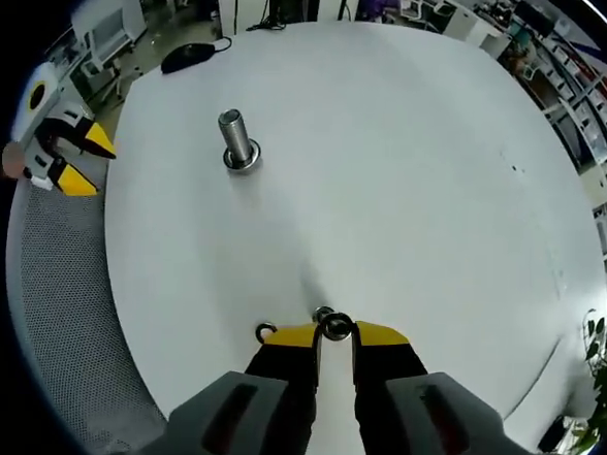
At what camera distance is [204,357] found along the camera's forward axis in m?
0.154

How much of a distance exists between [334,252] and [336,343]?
3.07 inches

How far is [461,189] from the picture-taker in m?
0.205

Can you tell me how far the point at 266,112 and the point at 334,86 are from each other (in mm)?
103

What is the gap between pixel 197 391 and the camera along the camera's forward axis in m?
0.143

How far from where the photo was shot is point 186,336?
0.522ft

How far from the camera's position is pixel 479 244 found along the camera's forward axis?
7.31 inches

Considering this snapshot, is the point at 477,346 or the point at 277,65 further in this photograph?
the point at 277,65

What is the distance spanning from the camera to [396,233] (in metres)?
0.189

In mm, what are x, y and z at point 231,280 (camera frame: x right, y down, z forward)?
(-62, 44, 176)

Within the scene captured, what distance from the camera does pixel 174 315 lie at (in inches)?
6.48

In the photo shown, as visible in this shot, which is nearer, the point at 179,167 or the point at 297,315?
the point at 297,315

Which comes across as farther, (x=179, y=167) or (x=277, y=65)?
(x=277, y=65)

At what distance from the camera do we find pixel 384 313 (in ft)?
0.551

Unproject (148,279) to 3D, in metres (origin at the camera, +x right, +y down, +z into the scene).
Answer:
(-0.157, 0.050, 0.173)

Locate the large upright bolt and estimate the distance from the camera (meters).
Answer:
(233,139), 0.163 meters

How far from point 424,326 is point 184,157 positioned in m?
0.305

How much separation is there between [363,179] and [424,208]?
0.231 feet
